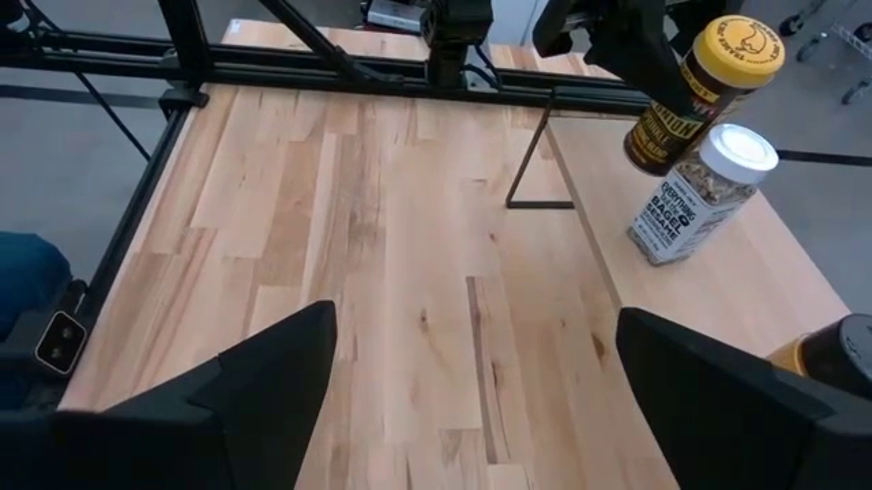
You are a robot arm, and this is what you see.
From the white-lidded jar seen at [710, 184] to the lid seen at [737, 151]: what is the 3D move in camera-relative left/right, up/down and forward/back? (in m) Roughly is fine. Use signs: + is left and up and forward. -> [-0.01, 0.02, -0.01]
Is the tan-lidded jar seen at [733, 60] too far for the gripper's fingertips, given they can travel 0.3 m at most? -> no
